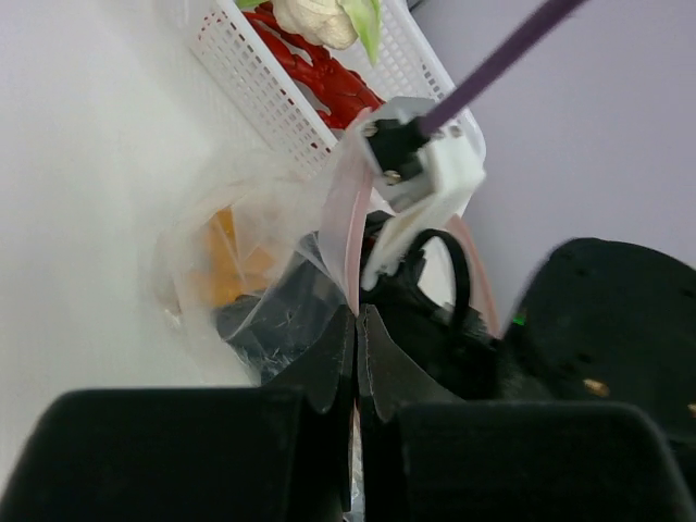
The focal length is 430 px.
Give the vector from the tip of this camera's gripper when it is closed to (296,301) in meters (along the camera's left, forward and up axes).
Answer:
(0.027, 0.044, 0.001)

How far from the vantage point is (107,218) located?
32.1cm

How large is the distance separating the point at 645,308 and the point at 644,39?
59.1cm

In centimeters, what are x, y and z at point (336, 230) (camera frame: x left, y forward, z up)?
(0.7, 17.0, 1.3)

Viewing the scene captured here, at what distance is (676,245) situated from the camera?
0.509 meters

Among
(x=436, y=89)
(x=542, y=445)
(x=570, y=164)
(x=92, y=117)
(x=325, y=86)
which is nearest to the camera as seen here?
(x=542, y=445)

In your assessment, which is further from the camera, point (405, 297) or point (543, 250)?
point (543, 250)

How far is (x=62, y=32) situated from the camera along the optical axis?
334 millimetres

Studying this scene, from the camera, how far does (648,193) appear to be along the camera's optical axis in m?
0.531

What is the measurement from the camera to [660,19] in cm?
51.7

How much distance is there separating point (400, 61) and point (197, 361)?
1.412ft

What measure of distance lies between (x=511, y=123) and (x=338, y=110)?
0.327 meters

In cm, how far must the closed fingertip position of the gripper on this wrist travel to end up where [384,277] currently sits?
4.3

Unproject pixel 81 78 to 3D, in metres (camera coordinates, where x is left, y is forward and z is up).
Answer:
(0.217, 0.334, 0.146)

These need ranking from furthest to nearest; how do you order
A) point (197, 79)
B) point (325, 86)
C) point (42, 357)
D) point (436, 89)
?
1. point (436, 89)
2. point (325, 86)
3. point (197, 79)
4. point (42, 357)

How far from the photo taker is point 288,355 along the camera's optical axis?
20.7 cm

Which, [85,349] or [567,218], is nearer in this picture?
[85,349]

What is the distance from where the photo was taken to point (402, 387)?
0.081 m

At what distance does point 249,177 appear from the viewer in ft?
1.366

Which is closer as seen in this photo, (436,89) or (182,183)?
(182,183)

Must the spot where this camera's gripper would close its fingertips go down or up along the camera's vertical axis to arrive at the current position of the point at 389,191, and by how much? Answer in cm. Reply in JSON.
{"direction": "up", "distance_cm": 4.6}

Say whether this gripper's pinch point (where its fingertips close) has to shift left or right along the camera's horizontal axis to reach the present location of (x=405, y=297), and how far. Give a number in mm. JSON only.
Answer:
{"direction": "right", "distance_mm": 22}

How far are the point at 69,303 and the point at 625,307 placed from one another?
323mm

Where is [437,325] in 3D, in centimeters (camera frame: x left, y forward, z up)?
(-3.6, 18.2, -2.7)

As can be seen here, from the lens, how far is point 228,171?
1.331ft

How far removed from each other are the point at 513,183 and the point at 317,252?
1.834ft

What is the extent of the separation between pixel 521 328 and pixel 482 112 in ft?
2.158
